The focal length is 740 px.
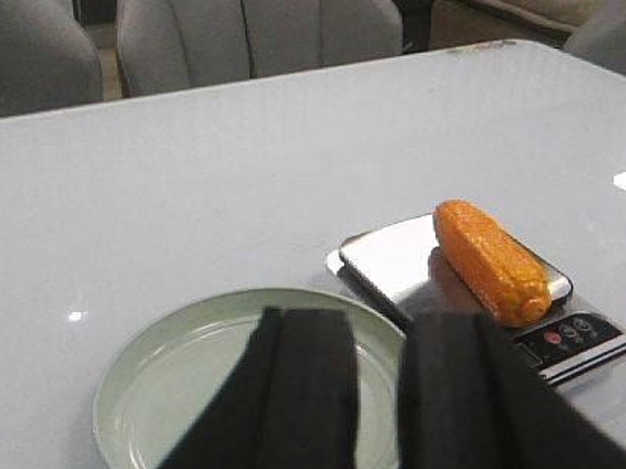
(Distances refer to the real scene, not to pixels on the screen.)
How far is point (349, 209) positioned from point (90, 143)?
304mm

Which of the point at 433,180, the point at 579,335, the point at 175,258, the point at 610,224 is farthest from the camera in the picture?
the point at 433,180

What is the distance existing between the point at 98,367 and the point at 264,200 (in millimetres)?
252

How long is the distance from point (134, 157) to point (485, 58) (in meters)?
0.567

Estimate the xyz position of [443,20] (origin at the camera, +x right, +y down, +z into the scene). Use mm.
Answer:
(371, -609, 2071)

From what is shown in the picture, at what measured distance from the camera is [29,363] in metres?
0.527

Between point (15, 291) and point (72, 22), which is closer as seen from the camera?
point (15, 291)

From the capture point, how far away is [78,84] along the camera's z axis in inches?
42.83

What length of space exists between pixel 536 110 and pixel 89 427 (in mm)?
673

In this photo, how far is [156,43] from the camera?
1.161 meters

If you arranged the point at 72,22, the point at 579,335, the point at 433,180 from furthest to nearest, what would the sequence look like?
the point at 72,22, the point at 433,180, the point at 579,335

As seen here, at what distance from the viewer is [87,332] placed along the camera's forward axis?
0.555m

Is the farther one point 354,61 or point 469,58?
point 354,61

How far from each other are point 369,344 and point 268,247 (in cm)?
16.8

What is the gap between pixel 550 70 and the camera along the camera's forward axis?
3.475ft

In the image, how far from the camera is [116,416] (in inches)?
18.00

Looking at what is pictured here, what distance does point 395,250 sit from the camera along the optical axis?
1.880 ft

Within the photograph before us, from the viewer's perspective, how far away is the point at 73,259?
0.637 m

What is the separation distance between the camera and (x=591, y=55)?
1.123 m

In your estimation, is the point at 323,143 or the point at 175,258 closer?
the point at 175,258

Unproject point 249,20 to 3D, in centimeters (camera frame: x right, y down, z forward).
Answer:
(-11.1, -37.2, 129.7)

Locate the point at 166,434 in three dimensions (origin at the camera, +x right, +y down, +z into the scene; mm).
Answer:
(-84, 115, 454)

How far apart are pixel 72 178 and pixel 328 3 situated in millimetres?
687
